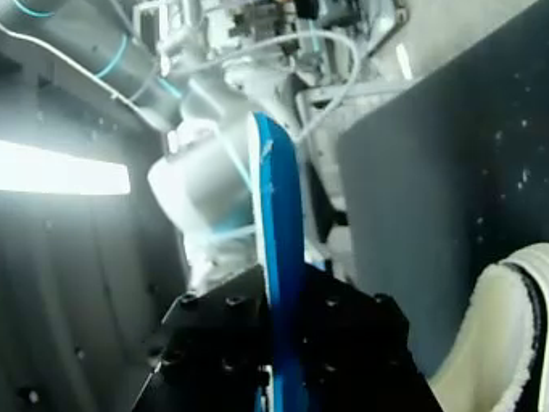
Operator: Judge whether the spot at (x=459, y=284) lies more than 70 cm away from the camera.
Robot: No
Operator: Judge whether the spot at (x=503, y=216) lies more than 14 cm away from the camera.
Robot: Yes
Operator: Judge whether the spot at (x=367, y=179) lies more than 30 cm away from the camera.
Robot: Yes
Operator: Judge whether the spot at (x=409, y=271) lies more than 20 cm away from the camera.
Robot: Yes
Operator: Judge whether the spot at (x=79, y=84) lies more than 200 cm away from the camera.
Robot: Yes
